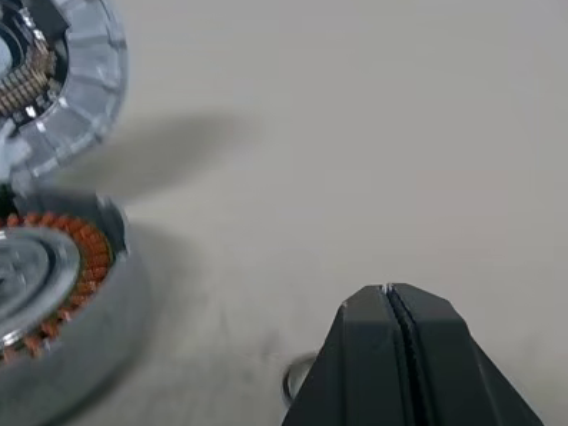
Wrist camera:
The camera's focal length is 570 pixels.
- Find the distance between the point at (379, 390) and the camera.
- 66 mm
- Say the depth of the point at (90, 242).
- 181 mm
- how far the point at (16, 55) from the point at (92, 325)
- 110 mm
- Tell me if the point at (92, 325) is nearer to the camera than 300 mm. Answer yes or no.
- yes
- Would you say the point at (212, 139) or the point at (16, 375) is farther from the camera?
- the point at (212, 139)
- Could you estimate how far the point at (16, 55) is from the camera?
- 205 mm
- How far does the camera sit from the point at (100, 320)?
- 151 mm
